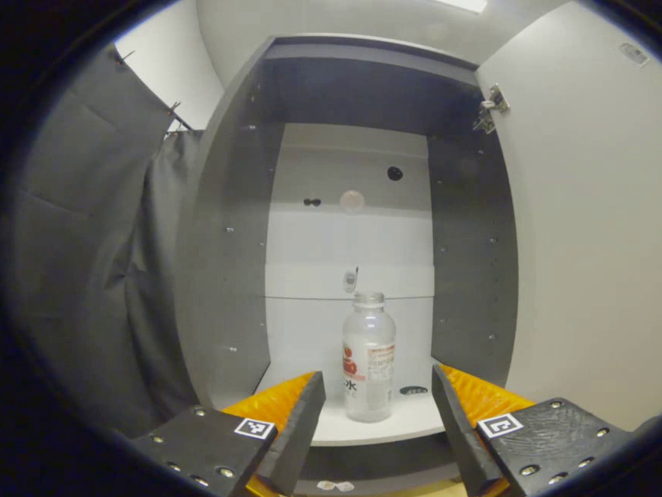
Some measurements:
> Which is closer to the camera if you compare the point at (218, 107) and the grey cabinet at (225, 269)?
The point at (218, 107).
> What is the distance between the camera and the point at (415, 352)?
52.2 cm.
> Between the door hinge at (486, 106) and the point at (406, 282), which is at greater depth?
The point at (406, 282).
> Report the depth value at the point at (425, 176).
58.8 cm.
